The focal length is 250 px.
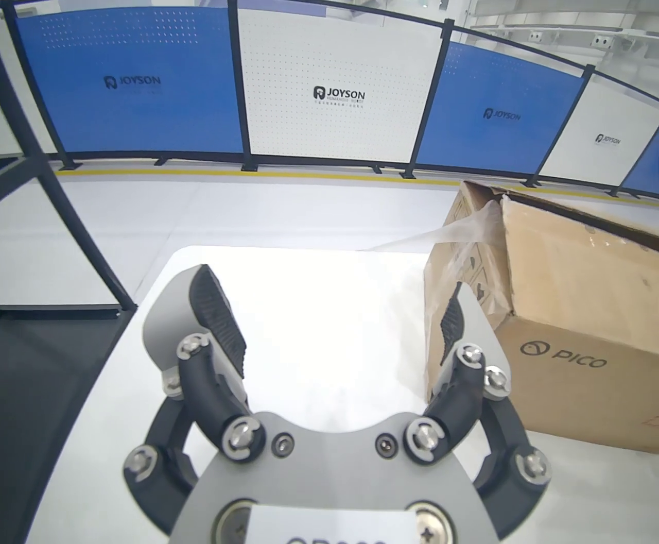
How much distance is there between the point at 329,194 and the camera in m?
1.980

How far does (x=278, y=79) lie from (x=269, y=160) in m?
0.613

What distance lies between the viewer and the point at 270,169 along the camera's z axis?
220.5cm

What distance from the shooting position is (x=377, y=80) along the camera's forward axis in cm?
184.7

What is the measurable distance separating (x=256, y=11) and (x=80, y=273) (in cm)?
186.6

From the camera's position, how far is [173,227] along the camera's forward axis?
1.471 metres

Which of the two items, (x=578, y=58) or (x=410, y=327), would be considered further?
(x=578, y=58)

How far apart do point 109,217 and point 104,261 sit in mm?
1450

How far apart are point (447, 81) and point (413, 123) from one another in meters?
0.391

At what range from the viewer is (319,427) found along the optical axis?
0.244 m

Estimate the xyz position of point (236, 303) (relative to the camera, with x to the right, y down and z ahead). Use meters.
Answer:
(-0.140, 0.043, 0.344)

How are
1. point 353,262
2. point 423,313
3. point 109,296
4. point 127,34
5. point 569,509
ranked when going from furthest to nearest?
point 127,34, point 109,296, point 353,262, point 423,313, point 569,509

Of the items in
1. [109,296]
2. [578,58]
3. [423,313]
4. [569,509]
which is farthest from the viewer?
[578,58]

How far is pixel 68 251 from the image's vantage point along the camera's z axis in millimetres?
1217

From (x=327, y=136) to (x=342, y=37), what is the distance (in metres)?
0.670

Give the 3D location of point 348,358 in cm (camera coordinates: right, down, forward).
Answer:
(1.6, 10.5, 30.1)

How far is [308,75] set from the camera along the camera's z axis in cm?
176.1

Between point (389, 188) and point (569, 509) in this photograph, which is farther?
point (389, 188)

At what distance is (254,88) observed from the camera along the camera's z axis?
5.780 ft

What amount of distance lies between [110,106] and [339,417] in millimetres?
2586

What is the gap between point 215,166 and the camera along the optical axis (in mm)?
2135

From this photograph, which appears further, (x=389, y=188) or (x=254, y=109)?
(x=389, y=188)

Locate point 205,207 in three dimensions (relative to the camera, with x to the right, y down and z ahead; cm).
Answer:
(-89.3, -45.2, 166.3)
